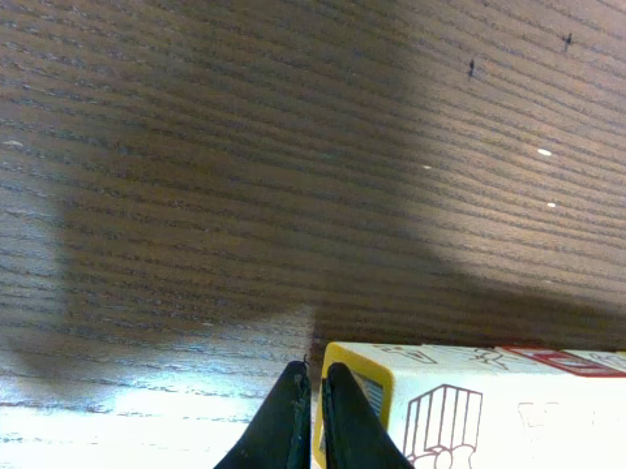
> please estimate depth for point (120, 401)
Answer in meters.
Its depth is about 0.103 m.
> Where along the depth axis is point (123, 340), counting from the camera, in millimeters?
Approximately 102 mm.
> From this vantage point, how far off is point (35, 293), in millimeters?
The camera is 94 mm from point (35, 293).
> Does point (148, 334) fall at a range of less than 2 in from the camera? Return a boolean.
false
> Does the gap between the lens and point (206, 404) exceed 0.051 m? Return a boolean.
true
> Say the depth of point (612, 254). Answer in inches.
6.0 in from the camera.
